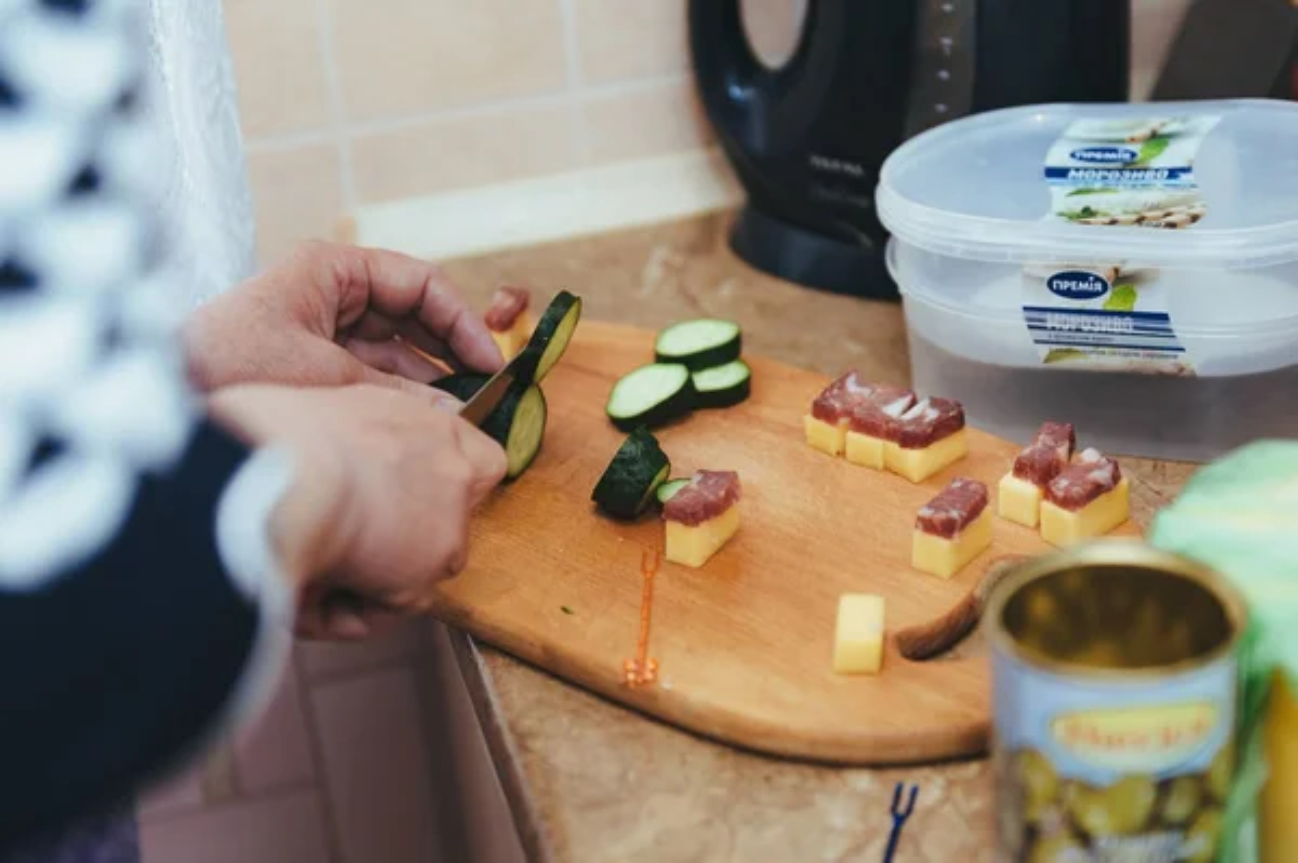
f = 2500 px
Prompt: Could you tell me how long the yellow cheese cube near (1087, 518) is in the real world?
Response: 34 mm

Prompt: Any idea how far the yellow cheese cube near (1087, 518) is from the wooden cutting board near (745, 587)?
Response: 125 mm

